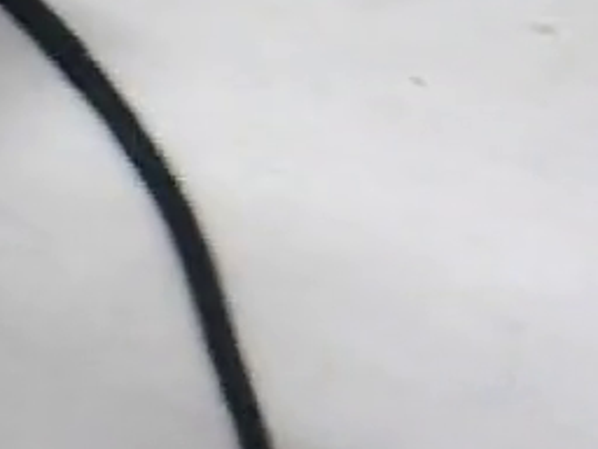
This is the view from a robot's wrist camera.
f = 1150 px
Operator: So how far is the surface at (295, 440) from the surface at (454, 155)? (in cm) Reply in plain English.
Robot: distance from the surface at (295, 440) to the surface at (454, 155) is roughly 6.9 cm
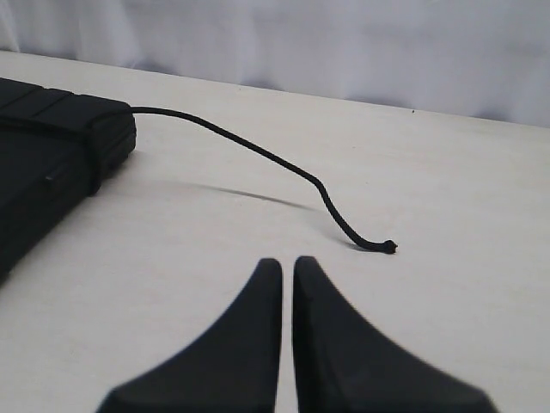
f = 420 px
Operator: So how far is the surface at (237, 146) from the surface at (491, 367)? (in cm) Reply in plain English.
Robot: distance from the surface at (237, 146) to the surface at (491, 367) is roughly 36.2 cm
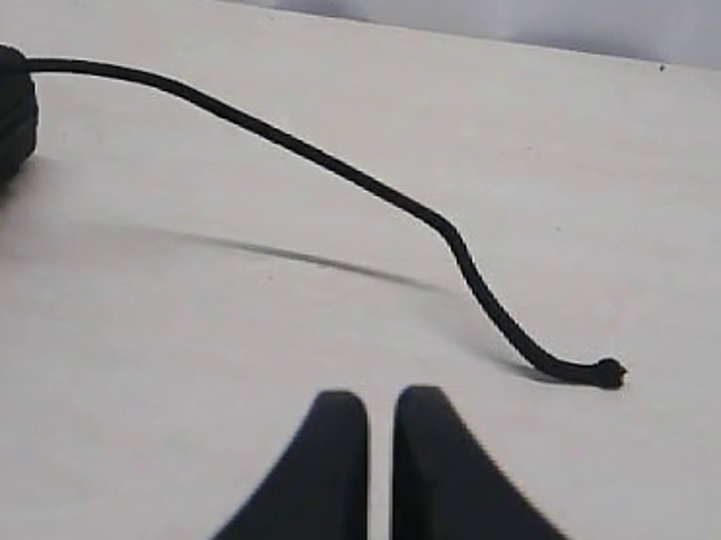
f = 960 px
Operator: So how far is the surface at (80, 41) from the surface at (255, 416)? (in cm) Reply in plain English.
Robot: distance from the surface at (80, 41) to the surface at (255, 416) is roughly 36.1 cm
